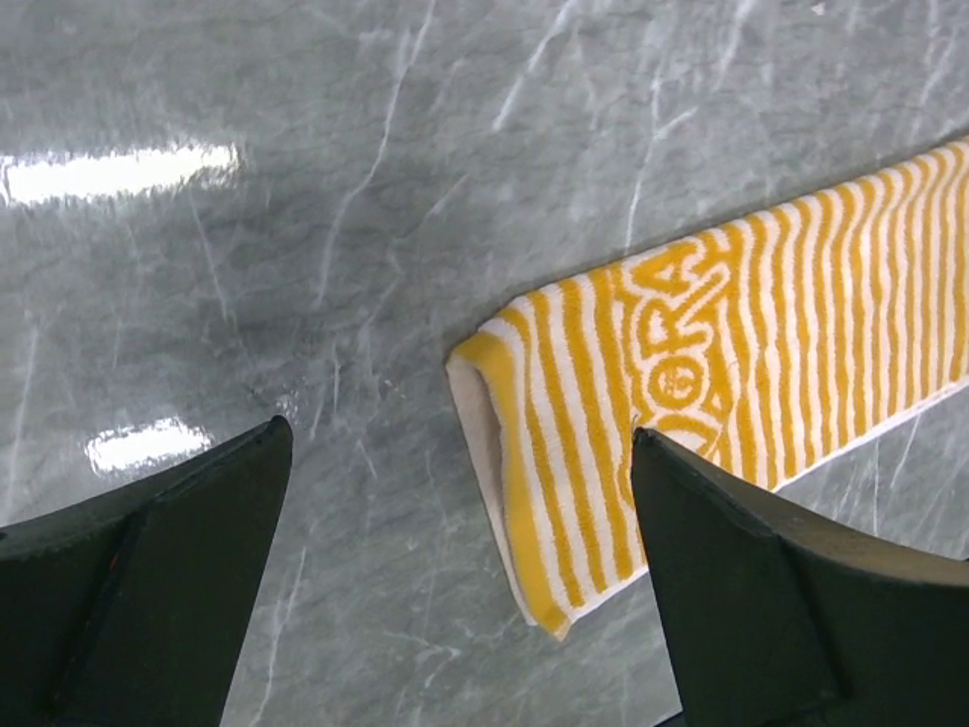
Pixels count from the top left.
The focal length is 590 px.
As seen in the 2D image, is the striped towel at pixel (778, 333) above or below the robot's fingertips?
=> above
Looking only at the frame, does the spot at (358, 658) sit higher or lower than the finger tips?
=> lower
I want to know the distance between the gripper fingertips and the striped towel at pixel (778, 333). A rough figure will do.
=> 252 mm
